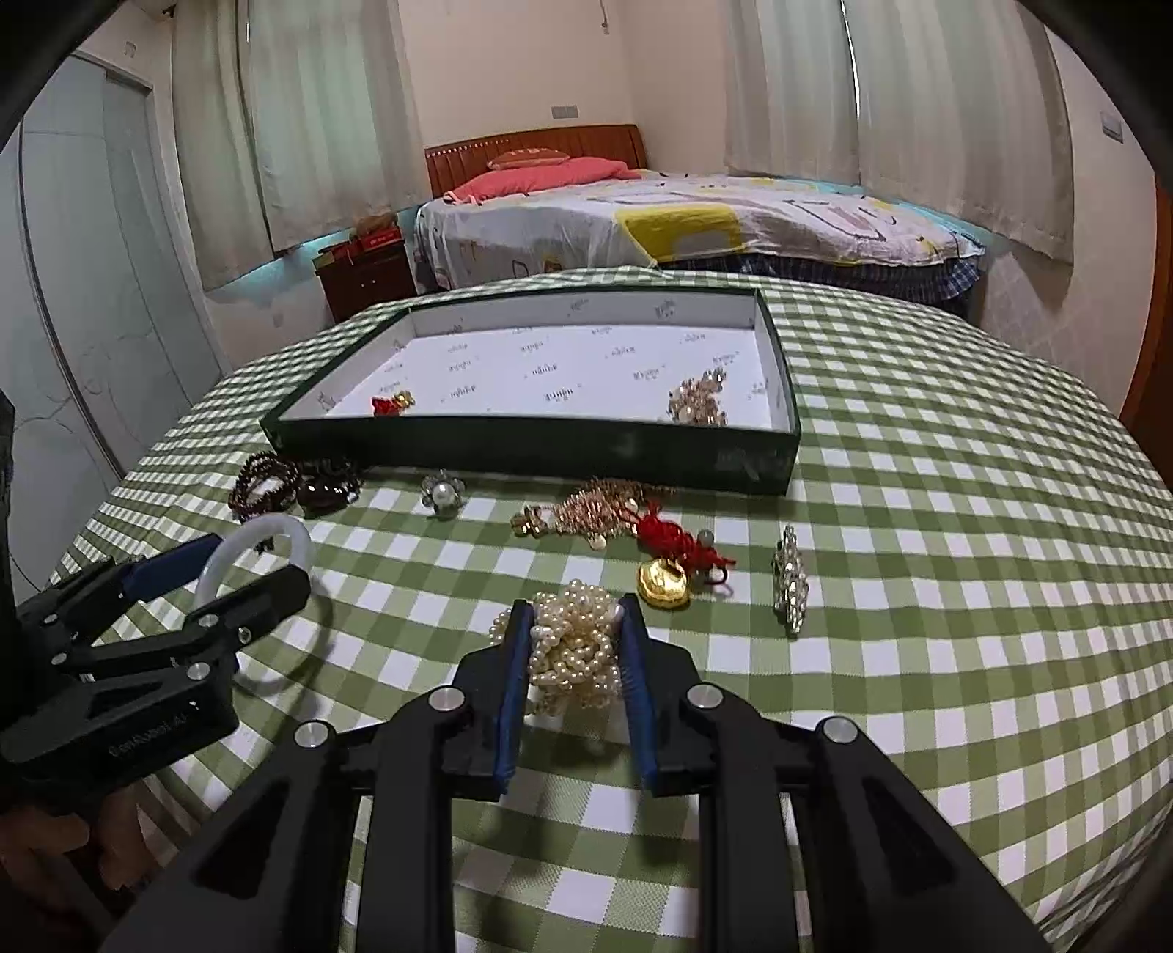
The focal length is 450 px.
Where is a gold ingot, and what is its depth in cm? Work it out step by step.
Pixel: (664, 583)
Edges: (636, 584), (690, 584)
Size in pixels = 690 - 636 = 54 px
True size ≈ 1.9 cm
Distance from the camera = focal length × true size / size in pixels = 450 × 1.9 / 54 = 15.8 cm
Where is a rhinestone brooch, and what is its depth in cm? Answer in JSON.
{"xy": [790, 580], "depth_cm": 14.6}
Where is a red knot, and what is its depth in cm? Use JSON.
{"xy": [670, 540], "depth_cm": 16.6}
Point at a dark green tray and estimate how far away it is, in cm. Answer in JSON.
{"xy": [528, 444], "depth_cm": 20.5}
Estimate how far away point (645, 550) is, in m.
0.176
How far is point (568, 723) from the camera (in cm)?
12.7
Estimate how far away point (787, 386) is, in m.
0.192
